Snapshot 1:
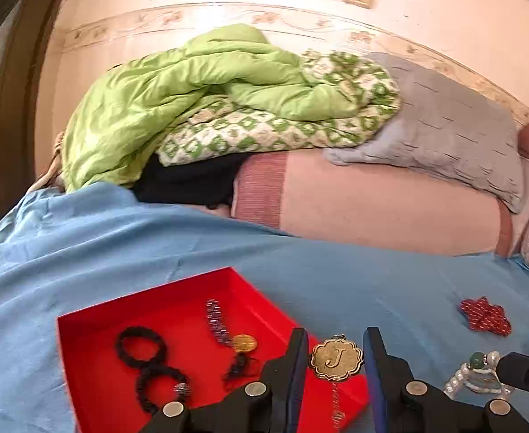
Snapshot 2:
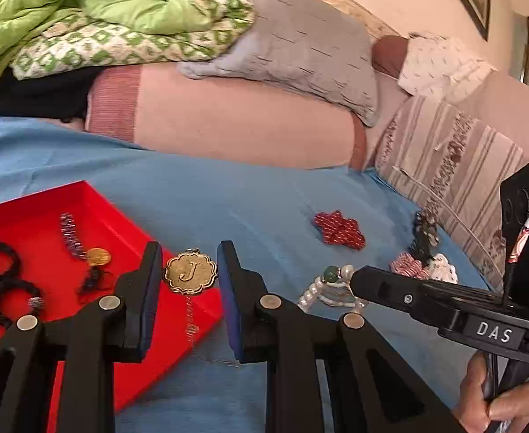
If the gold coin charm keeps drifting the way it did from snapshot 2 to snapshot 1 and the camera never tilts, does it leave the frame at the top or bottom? Bottom.
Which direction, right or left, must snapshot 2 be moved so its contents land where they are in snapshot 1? Right.
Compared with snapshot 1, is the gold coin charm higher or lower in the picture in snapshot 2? Higher.
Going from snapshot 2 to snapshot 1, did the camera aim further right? No.
